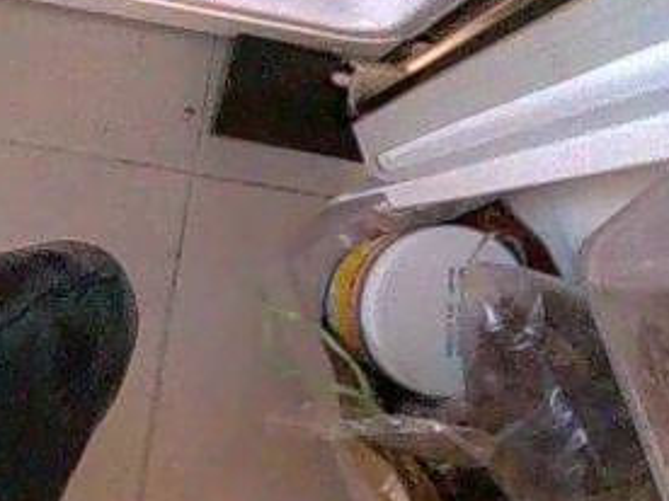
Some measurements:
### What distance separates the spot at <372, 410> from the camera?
17 inches.

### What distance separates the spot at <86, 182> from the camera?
25 inches.

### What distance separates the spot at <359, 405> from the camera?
17 inches.

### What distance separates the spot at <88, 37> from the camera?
24 inches.

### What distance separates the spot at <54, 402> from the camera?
3 inches.

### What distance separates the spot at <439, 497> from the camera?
16 inches.

